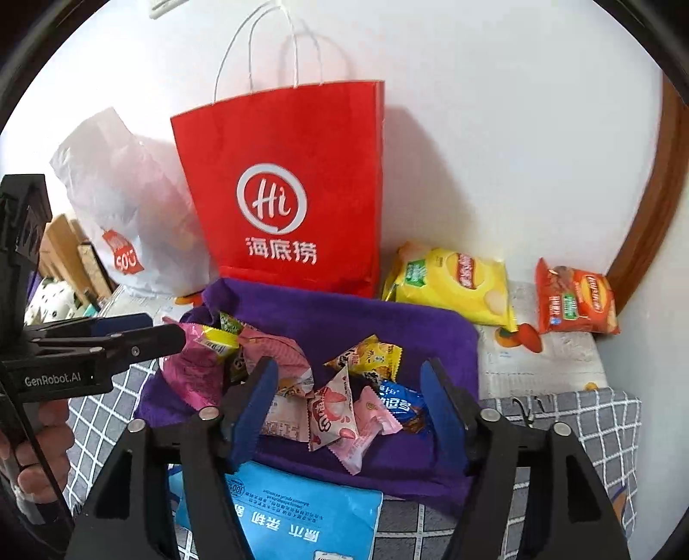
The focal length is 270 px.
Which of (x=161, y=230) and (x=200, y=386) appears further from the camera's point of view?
(x=161, y=230)

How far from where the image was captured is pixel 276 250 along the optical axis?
0.994 feet

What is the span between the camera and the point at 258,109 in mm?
185

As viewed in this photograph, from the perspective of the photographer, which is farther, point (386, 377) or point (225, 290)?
point (225, 290)

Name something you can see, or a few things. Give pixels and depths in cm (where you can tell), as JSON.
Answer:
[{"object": "yellow chip bag", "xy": [452, 280], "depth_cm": 32.6}, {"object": "dusty pink packet", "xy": [275, 351]}, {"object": "strawberry", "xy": [331, 409], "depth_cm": 20.7}, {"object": "red paper bag", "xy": [293, 189], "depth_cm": 24.2}, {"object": "light blue packet", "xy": [297, 517], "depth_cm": 13.1}, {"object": "purple cloth", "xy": [344, 310], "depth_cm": 32.1}]

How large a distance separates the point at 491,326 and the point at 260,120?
0.367 metres

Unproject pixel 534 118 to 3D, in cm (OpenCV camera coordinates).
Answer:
(23.0, -21.8, 21.6)

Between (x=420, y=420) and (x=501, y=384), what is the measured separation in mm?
116

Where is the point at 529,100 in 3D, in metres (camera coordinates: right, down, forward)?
(0.218, -0.234, 0.201)

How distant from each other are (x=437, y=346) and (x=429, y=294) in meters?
0.066

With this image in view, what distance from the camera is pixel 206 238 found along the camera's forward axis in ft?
1.024

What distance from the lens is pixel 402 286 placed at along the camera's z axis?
0.323 m

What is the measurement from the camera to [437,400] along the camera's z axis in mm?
93

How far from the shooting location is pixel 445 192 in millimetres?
323

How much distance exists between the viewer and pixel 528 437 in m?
0.063

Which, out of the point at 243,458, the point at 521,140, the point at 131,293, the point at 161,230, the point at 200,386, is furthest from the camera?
the point at 131,293

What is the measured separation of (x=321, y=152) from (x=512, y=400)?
0.317 meters

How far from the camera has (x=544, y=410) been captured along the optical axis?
221mm
